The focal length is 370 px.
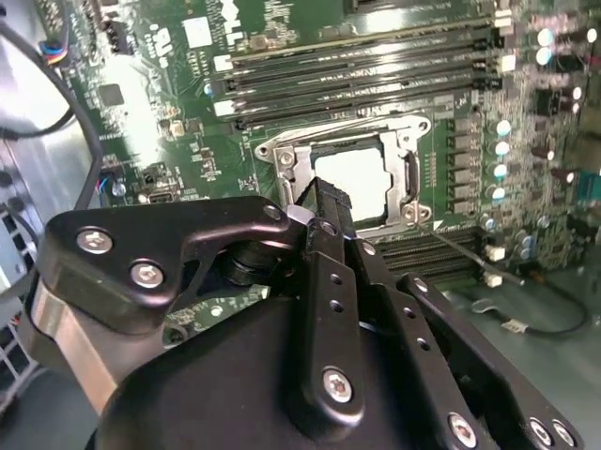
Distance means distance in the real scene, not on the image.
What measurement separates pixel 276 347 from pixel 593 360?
0.212 metres

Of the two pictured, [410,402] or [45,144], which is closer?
[410,402]

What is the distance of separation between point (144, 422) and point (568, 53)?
0.263m

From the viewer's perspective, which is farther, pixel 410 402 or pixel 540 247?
pixel 540 247

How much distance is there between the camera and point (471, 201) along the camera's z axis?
0.242 metres

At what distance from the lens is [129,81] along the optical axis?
0.199 metres

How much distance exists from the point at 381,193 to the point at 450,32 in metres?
0.096

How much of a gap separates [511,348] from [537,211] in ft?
0.312

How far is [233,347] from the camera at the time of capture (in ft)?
0.231

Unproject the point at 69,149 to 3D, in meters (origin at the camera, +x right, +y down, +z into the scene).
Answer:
(-0.139, -0.044, 0.223)

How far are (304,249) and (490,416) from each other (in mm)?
64

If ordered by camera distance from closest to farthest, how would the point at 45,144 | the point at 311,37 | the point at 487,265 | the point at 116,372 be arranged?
the point at 116,372 < the point at 311,37 < the point at 45,144 < the point at 487,265

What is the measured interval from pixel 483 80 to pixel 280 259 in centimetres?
16.8

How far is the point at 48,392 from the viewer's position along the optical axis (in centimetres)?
23.8

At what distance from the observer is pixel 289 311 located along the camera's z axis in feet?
0.286

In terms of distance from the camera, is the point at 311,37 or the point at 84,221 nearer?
the point at 84,221

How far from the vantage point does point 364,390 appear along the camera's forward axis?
0.219ft

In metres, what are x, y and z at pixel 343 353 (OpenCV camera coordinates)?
(0.009, 0.026, 0.072)

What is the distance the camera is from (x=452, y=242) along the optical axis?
0.824ft

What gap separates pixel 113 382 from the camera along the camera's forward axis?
6.2cm

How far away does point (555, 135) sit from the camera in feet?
0.750

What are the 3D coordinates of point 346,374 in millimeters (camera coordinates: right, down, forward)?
(9, 28, 67)

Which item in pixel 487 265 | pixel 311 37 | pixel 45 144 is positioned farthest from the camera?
pixel 487 265
